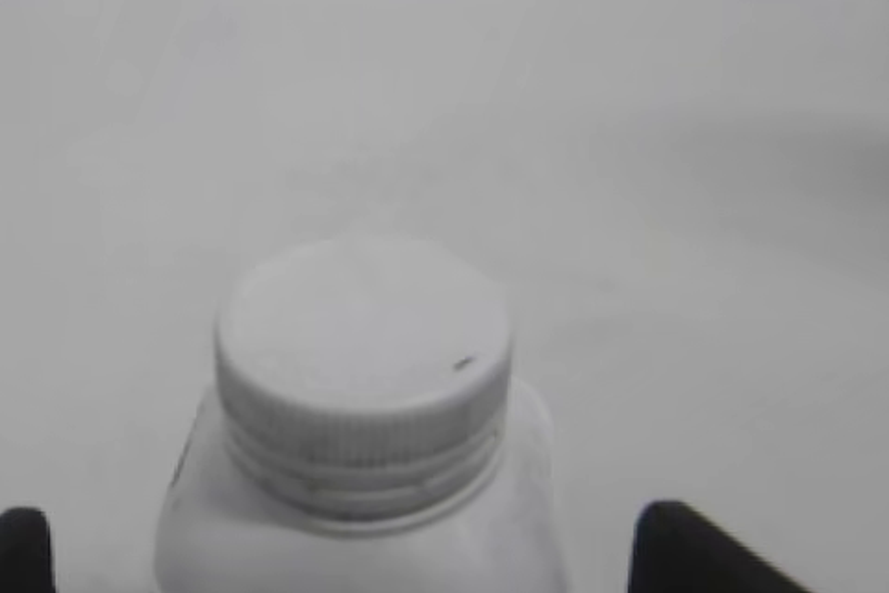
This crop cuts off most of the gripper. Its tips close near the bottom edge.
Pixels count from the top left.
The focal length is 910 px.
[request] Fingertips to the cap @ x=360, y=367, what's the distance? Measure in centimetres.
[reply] Something like 2.9 cm.
